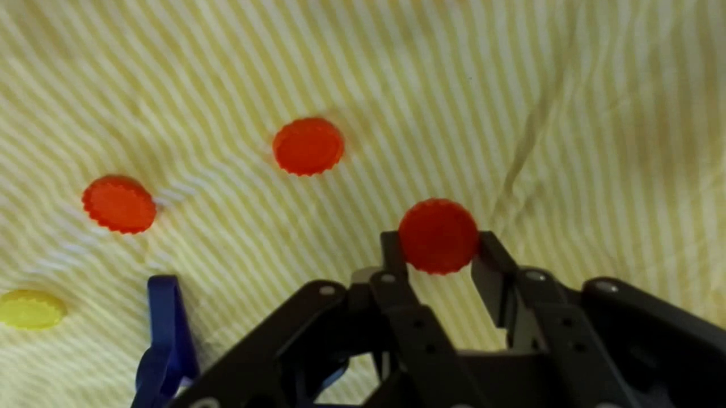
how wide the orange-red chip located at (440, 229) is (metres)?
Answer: 0.028
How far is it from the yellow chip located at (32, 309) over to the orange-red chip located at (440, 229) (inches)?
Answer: 9.2
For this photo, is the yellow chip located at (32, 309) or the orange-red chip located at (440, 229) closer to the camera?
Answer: orange-red chip
